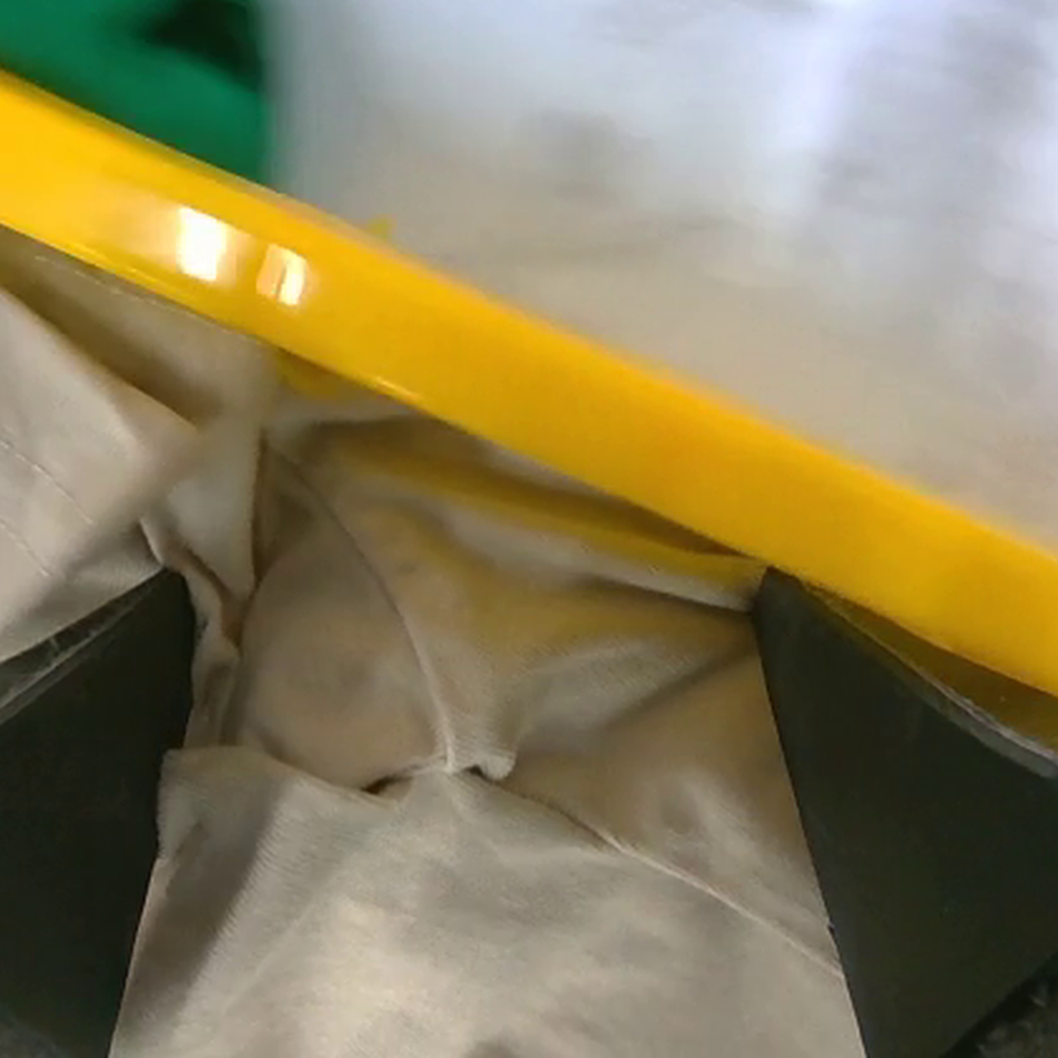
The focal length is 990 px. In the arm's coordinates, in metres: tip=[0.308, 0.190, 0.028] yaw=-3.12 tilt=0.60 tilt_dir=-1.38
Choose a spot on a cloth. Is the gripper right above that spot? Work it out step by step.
Cloth: pixel (478, 800)
Where the gripper would land: (480, 594)
Offset right in the image ~ 0.001 m
Offset up in the image ~ -0.024 m
Image right, in the arm's axes = (cos(yaw), sin(yaw)) = (cos(-3.12), sin(-3.12)) = (-1.000, -0.022)
Image up, in the arm's axes = (-sin(yaw), cos(yaw)) = (0.022, -1.000)
Move = offset right * image right + offset up * image up = 0.001 * (-1.000, -0.022) + (-0.024) * (0.022, -1.000) = (-0.002, 0.024) m
Goal = tip + move = (0.308, 0.190) + (-0.002, 0.024) = (0.306, 0.214) m
Length of the move = sqrt((-0.002)**2 + 0.024**2) = 0.024 m
Lined up (within 0.02 m)? 0.024 >= 0.02, so no
